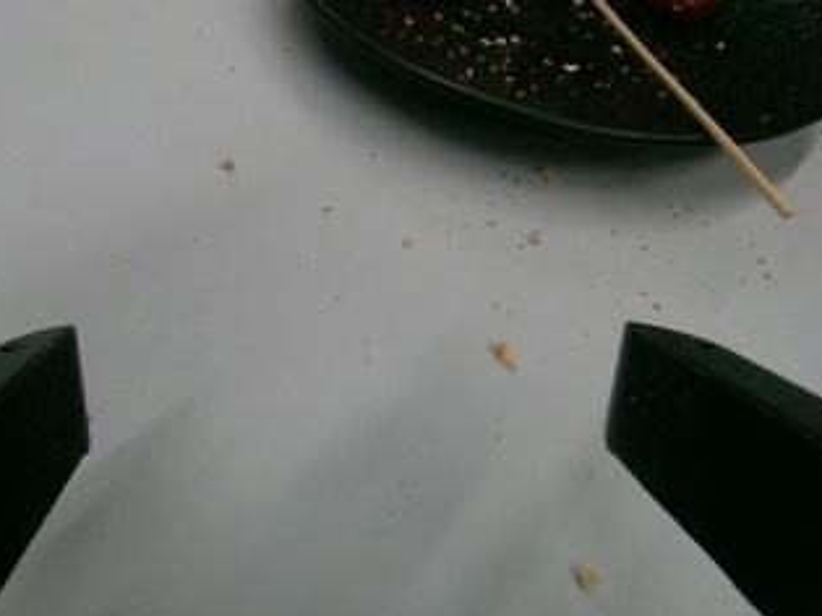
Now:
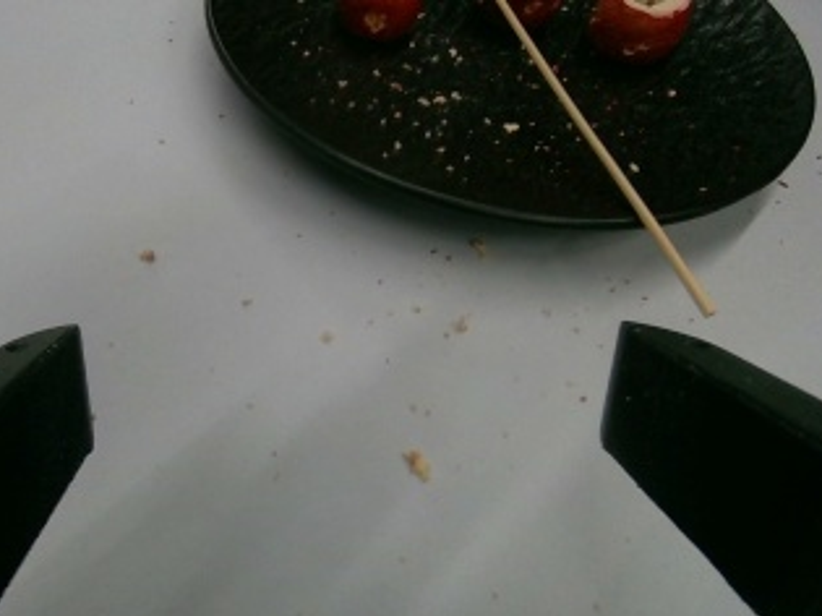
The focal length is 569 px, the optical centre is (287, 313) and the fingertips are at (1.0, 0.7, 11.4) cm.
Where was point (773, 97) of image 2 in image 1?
[820, 48]
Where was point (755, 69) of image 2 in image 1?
[799, 25]
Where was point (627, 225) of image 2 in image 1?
[699, 142]
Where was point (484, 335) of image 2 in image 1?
[556, 248]
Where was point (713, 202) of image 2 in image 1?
[778, 128]
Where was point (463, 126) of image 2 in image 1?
[525, 64]
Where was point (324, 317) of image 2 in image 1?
[403, 225]
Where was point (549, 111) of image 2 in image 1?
[605, 56]
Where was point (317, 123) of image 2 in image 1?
[390, 44]
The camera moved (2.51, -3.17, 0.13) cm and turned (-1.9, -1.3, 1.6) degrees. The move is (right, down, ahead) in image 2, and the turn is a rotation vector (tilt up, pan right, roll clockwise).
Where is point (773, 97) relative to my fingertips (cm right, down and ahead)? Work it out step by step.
Same point in image 1: (820, 48)
Lens distortion: small
Corrected for the turn = (820, 48) rotated by (1.9, 1.3, -1.6) degrees = (846, 3)
Shift in y = 3 - 97 = -94 px
Pixels from centre = 3 - 313 = -310 px
Depth = (focal length * move down - pixels from centre * move ahead) / shift = (569 * (-3.17) - (-310) * 0.13) / (-94) = (-1803.73 - (-40.3)) / (-94) = -1763.43 / (-94) = 18.8 cm
Right of the camera ~ 16.3 cm
Down from the camera ~ -7.2 cm
Offset = (right, down, depth) - fingertips = (16.3, -7.2, 18.8) - (1.0, 0.7, 11.4) = (15.3, -7.9, 7.4) cm
Between the fingers? no
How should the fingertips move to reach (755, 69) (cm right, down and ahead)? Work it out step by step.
Same point in image 1: (799, 25)
Lens distortion: small
Corrected for the turn = (799, 25) rotated by (1.9, 1.3, -1.6) degrees = (824, -21)
Shift in y = -21 - 69 = -90 px
Pixels from centre = -21 - 313 = -334 px
Depth = (focal length * move down - pixels from centre * move ahead) / shift = (569 * (-3.17) - (-334) * 0.13) / (-90) = (-1803.73 - (-43.42)) / (-90) = -1760.31 / (-90) = 19.6 cm
Right of the camera ~ 16.3 cm
Down from the camera ~ -8.5 cm
Offset = (right, down, depth) - fingertips = (16.3, -8.5, 19.6) - (1.0, 0.7, 11.4) = (15.3, -9.2, 8.2) cm
Between the fingers? no
